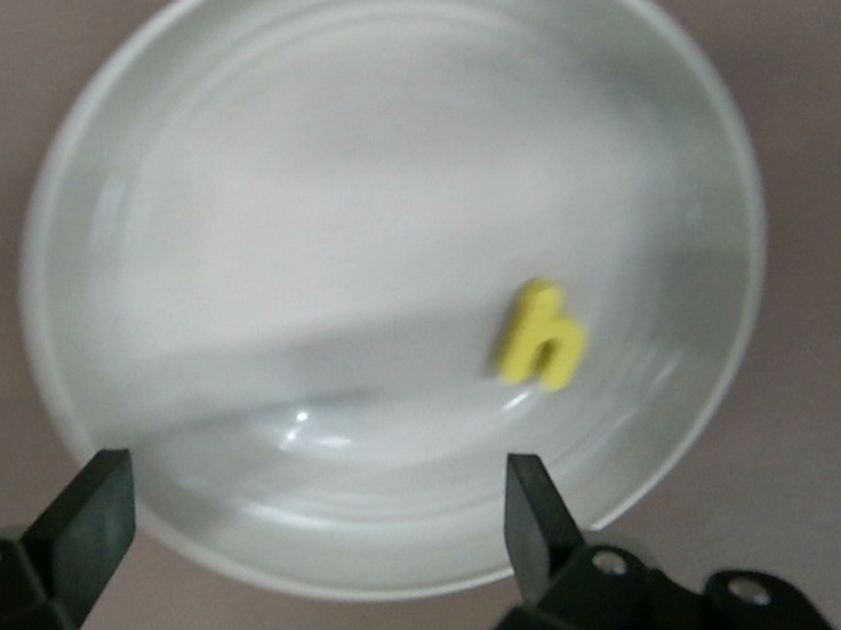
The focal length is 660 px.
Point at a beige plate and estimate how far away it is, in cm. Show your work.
Location: (247, 126)
Opposite edges: (57, 428), (725, 94)
Apparent size = √((725 − 57)² + (428 − 94)²) = 747 px
Physical size ≈ 19.5 cm
Distance = focal length × physical size / apparent size = 660 × 19.5 / 747 = 17.2 cm
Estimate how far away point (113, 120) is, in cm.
16.0
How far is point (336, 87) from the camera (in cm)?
17.6
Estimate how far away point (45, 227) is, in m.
0.161
